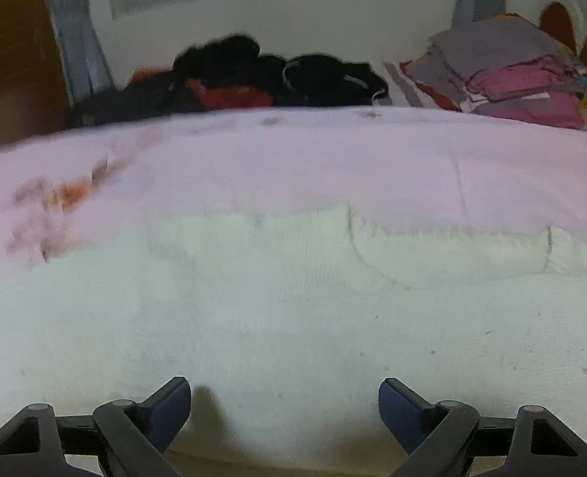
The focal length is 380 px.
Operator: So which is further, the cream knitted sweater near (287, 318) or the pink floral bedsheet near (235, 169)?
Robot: pink floral bedsheet
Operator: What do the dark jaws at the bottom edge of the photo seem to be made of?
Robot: They look like they are made of black plastic or a similar hard material.
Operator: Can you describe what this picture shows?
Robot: A whitish garment lies on a pale pink sheet with a faint flower pattern, with black gripper jaws at the bottom and heaps of clothing or cloth at the back.
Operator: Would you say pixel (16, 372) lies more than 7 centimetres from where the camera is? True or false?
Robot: true
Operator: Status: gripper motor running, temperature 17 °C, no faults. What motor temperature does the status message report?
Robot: 17 °C
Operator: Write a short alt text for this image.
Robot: A pale garment laid flat in front of a robot gripper, with piles of dark and folded fabric in the background.
